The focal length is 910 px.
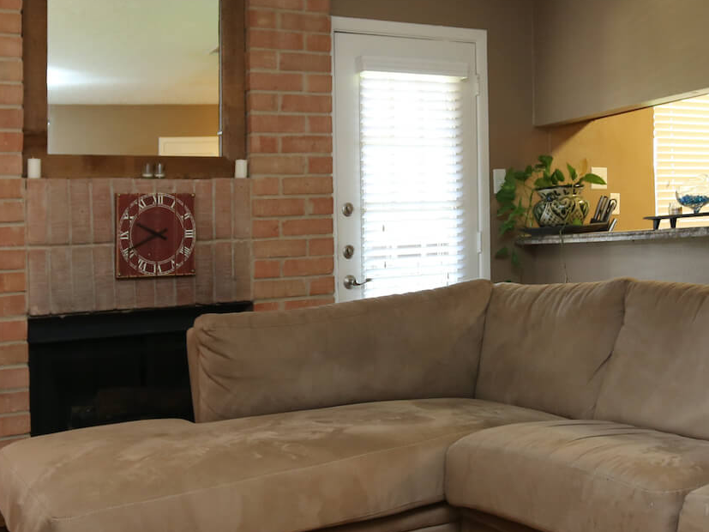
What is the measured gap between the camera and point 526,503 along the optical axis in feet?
7.78

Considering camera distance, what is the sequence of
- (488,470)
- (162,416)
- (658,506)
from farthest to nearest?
1. (162,416)
2. (488,470)
3. (658,506)

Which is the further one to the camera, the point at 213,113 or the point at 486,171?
the point at 486,171

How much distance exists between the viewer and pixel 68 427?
12.5 ft

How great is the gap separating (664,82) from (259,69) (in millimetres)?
1822

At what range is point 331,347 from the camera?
3.25 meters

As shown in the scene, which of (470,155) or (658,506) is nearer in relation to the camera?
(658,506)

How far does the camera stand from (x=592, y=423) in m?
2.75

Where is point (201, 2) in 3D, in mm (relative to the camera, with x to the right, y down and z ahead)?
(-677, -1163, 4063)

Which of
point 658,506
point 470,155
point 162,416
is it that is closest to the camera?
point 658,506

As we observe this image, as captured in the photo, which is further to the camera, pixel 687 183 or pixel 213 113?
pixel 687 183

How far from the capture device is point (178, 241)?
395 cm

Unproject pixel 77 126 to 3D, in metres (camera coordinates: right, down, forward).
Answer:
(-1.15, -0.58, 3.80)

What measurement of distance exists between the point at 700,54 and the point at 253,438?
2601mm

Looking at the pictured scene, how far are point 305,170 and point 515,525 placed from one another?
2.20 m

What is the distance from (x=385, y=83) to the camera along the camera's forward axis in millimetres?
4585

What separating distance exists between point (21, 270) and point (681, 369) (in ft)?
8.26

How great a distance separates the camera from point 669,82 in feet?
13.5

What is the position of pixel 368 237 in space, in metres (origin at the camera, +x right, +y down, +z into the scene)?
(0.07, -0.14, 4.54)

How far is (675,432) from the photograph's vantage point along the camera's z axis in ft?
8.57

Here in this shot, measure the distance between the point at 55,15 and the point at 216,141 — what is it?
844mm

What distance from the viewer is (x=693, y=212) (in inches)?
163

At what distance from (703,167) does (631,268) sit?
146 centimetres
